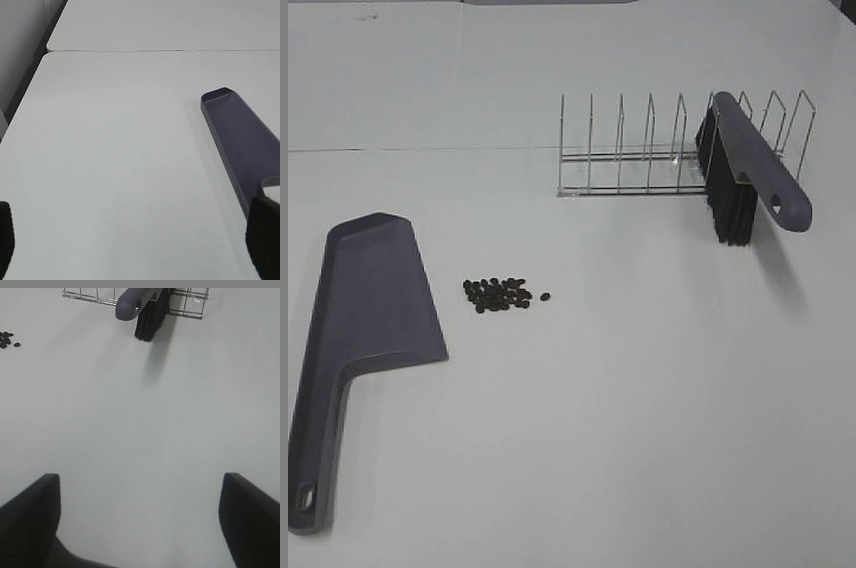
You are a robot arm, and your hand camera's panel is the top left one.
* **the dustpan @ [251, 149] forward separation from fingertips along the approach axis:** 34 cm
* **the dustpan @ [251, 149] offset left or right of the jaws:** Right: 19 cm
